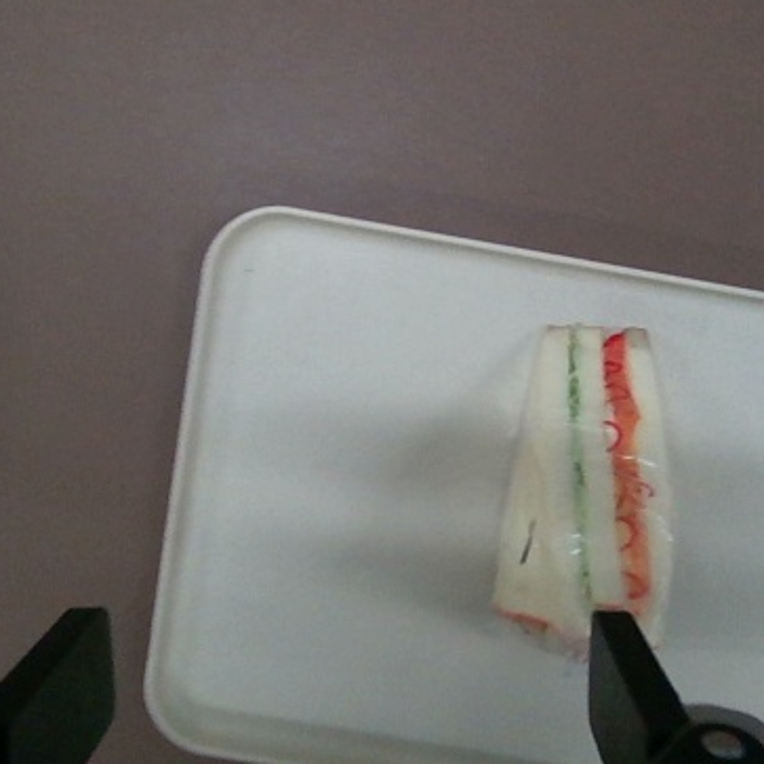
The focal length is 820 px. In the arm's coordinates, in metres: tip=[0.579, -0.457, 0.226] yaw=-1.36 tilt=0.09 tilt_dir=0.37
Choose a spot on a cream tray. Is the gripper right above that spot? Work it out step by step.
Cream tray: at (352, 476)
Where the gripper would land: (396, 432)
Error right in the picture ≈ -0.022 m
Error up in the picture ≈ -0.021 m
Picture right, in the arm's axes = (cos(yaw), sin(yaw)) = (cos(-1.36), sin(-1.36)) = (0.209, -0.978)
Picture up, in the arm's axes = (-sin(yaw), cos(yaw)) = (0.978, 0.209)
Move = error right × picture right + error up × picture up = -0.022 × (0.209, -0.978) + (-0.021) × (0.978, 0.209) = (-0.025, 0.017) m
Goal = tip + move = (0.579, -0.457) + (-0.025, 0.017) = (0.554, -0.440) m
Length of the move = √((-0.025)² + 0.017²) = 0.030 m
Lined up (within 0.02 m)? 0.030 ≥ 0.02, so no
